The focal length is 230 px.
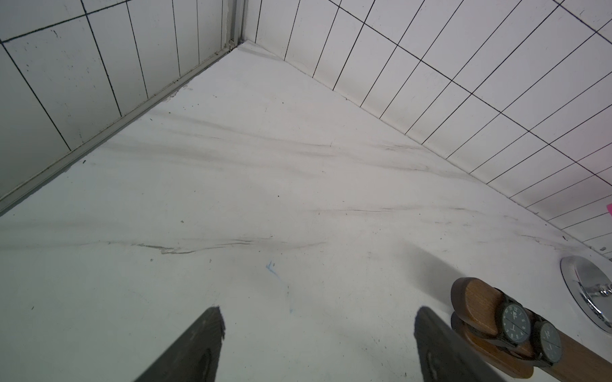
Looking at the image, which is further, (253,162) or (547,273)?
(547,273)

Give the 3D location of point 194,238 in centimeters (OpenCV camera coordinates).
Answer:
(-12.6, 5.0, 26.2)

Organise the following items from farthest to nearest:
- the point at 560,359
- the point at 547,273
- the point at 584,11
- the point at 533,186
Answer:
the point at 533,186 > the point at 547,273 > the point at 584,11 > the point at 560,359

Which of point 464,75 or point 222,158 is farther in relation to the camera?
point 464,75

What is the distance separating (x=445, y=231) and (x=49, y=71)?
1.907 feet

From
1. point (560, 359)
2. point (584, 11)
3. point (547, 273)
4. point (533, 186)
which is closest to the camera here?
point (560, 359)

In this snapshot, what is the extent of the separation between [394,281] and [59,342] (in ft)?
1.160

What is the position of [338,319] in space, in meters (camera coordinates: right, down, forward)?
(0.040, 0.145, 0.274)

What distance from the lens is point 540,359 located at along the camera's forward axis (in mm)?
249

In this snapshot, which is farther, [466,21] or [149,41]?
[466,21]

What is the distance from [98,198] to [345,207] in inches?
12.00

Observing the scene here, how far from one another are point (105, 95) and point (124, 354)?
289 millimetres

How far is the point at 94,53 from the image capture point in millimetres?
275

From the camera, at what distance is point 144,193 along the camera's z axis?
10.48 inches

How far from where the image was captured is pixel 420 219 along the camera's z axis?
40.8cm

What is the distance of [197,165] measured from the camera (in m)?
0.307

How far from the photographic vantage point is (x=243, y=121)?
1.222 feet

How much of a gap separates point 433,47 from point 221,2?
412mm

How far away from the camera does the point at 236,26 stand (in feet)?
1.608

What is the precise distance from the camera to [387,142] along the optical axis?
49.0cm

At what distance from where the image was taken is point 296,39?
1.586 feet

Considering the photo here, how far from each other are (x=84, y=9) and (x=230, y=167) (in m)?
0.211

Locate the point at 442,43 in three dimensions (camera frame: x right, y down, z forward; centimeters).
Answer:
(25.3, -25.7, 41.1)
